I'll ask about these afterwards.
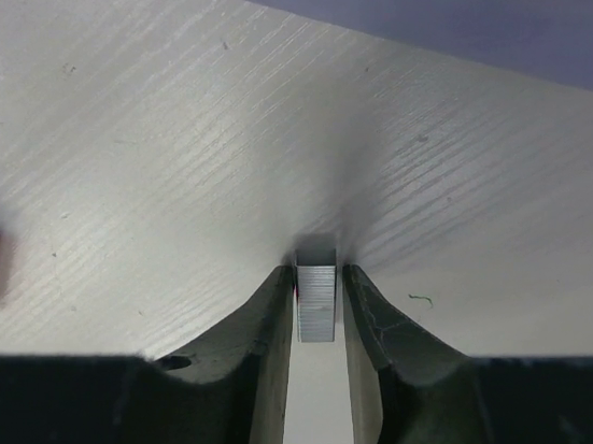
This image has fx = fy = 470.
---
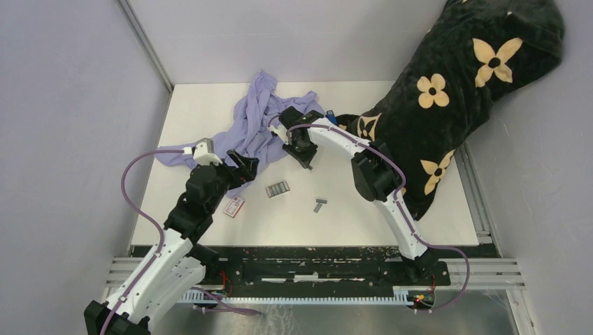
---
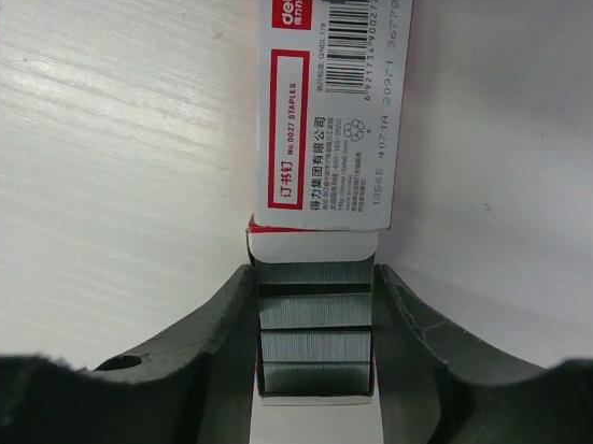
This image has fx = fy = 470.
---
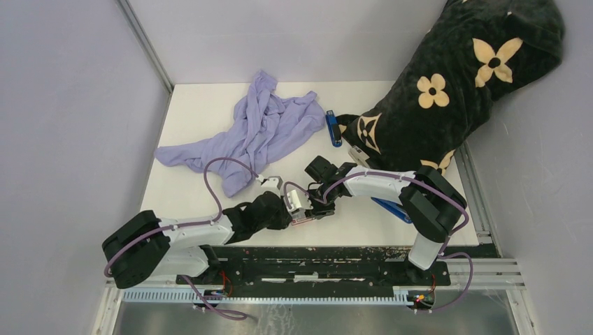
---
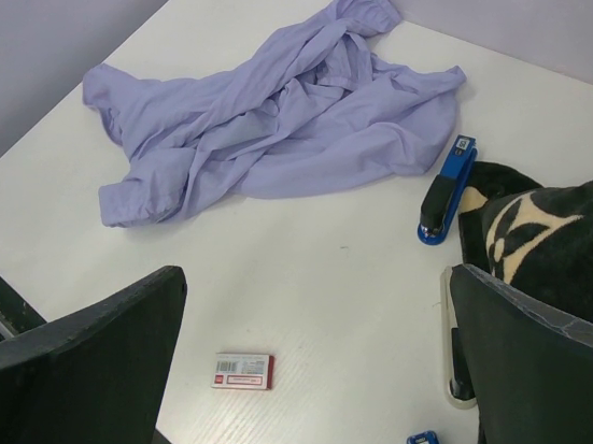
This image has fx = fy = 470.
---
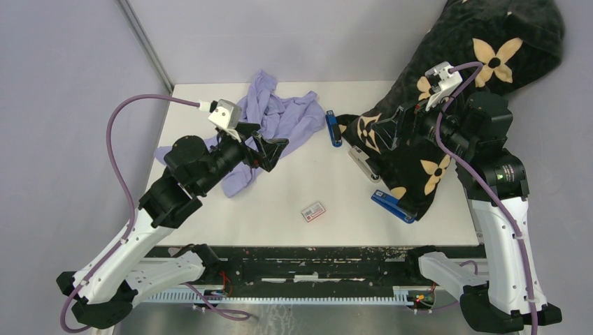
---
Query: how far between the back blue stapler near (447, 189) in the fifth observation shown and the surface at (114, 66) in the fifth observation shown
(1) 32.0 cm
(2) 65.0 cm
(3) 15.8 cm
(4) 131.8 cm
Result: (2) 65.0 cm
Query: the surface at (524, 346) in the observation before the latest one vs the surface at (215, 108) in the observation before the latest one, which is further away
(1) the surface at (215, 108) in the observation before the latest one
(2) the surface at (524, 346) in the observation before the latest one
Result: (1) the surface at (215, 108) in the observation before the latest one
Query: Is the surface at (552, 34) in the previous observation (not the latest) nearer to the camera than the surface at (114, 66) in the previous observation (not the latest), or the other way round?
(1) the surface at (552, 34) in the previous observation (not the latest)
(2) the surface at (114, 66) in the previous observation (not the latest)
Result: (1) the surface at (552, 34) in the previous observation (not the latest)
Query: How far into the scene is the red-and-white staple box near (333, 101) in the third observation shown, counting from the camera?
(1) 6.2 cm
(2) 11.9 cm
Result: (2) 11.9 cm
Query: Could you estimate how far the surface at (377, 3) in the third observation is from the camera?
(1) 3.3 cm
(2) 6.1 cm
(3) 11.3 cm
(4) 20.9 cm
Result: (3) 11.3 cm
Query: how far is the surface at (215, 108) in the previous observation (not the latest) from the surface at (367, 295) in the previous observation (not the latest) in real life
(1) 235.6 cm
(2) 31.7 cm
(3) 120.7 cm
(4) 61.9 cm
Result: (2) 31.7 cm
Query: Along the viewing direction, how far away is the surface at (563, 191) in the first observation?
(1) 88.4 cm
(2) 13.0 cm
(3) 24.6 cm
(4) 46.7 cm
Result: (2) 13.0 cm
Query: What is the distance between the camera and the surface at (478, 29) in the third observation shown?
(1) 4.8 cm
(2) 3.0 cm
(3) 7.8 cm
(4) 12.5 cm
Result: (4) 12.5 cm
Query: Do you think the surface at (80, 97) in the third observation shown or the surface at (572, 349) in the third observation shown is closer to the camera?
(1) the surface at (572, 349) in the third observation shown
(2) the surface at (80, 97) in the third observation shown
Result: (2) the surface at (80, 97) in the third observation shown
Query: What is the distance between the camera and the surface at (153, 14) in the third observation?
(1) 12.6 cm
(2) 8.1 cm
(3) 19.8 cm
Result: (1) 12.6 cm
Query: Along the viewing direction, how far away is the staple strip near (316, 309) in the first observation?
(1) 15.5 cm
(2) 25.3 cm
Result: (1) 15.5 cm
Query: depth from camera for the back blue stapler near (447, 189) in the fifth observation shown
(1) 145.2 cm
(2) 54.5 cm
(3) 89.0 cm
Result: (2) 54.5 cm
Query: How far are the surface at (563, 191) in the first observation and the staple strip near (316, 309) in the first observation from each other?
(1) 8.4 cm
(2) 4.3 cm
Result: (1) 8.4 cm
